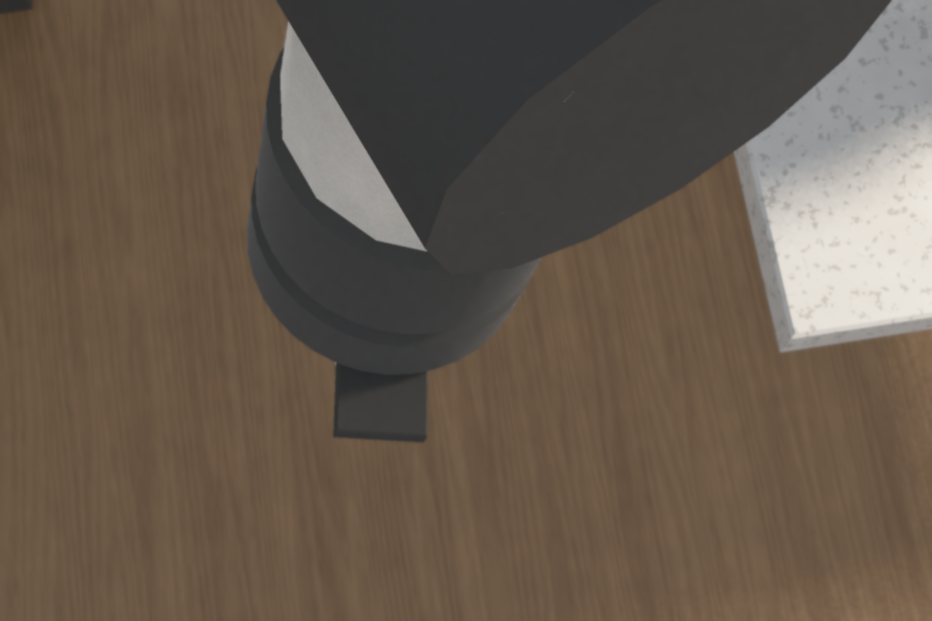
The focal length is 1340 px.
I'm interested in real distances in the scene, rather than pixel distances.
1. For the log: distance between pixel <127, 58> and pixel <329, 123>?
1447 mm
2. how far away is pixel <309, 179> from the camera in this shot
263 mm
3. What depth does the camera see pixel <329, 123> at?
239 mm
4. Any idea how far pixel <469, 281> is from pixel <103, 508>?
1265 mm
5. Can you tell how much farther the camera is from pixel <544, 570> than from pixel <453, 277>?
1160 mm
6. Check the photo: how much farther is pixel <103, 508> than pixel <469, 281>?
1181 mm
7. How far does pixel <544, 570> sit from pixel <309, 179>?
1212 mm
